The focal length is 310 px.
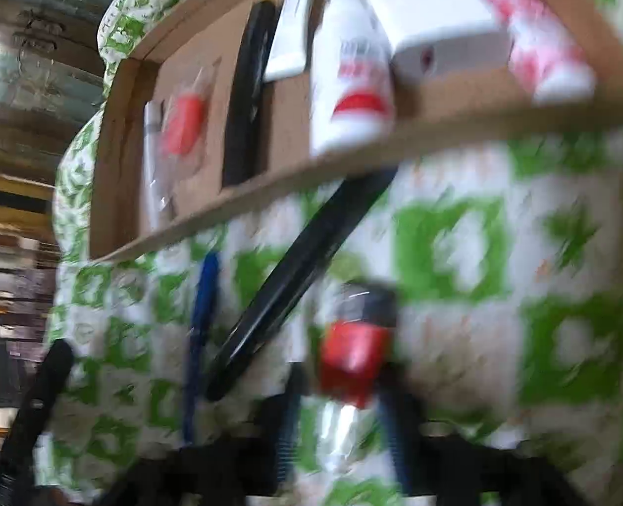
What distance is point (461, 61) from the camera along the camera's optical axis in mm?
90

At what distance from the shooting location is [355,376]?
10.1cm

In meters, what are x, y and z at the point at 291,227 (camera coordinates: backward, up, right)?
(-0.139, 0.011, -0.009)

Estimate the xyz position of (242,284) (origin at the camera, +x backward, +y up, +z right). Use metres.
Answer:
(-0.152, -0.016, -0.035)

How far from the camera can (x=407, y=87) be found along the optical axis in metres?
0.106

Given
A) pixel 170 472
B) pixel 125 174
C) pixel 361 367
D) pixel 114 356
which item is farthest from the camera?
pixel 125 174

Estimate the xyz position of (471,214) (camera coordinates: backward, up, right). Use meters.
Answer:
(-0.095, 0.015, 0.055)

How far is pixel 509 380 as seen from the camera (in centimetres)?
7.6

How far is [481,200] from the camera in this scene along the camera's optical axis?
0.307 feet

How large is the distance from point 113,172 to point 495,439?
0.283 meters

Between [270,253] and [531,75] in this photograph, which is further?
[270,253]

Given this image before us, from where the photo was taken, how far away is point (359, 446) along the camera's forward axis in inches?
4.09

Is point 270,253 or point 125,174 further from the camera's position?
point 125,174

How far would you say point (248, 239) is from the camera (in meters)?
0.154

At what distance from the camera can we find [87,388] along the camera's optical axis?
172 millimetres

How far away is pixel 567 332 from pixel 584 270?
0.021 m

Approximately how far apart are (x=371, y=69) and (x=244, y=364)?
136 mm

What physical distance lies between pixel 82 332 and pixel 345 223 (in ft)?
0.729

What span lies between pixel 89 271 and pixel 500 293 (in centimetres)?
28.1

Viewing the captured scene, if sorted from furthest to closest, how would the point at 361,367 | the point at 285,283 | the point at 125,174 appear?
the point at 125,174 > the point at 285,283 > the point at 361,367

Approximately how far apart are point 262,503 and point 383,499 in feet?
0.211

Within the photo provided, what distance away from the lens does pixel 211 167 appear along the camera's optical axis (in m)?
0.158

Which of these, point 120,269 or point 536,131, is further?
point 120,269
